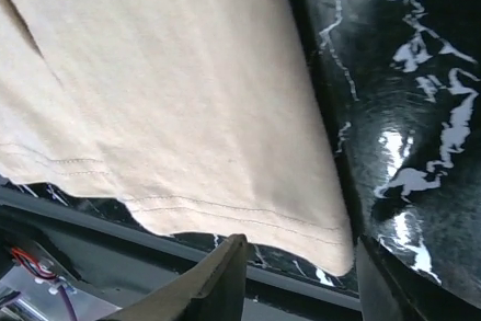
remaining gripper advance to the tan cloth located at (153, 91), in m? ~0.036 m
L/R offset to the tan cloth from the tips, in m? left 0.049 m
